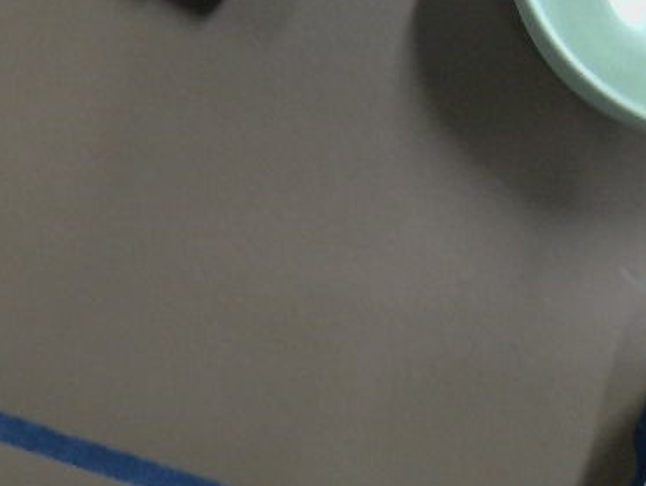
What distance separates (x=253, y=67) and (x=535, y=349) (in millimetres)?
137

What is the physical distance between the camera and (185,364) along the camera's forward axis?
0.889 ft

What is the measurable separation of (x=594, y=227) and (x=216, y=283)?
132 mm

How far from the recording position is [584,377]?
269mm

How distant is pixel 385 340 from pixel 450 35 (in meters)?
0.109

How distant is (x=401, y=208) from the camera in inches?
10.89

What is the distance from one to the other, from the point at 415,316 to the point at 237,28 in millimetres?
116

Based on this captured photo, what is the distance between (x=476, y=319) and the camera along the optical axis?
0.272 metres

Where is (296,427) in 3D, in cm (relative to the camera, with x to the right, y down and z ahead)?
(-0.9, 6.2, 26.8)

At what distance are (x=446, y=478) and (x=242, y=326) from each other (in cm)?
8.6

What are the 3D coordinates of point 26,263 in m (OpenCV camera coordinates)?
(-0.098, 0.007, 0.276)

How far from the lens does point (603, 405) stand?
0.881ft

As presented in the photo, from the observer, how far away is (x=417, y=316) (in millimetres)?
273

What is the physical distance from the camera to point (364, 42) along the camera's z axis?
0.283 m

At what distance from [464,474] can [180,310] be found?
110mm

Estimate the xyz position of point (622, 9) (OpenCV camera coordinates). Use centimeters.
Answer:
(10.2, -7.9, 27.3)

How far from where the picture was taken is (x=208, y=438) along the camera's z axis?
0.268 m

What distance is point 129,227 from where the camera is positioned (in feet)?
0.907
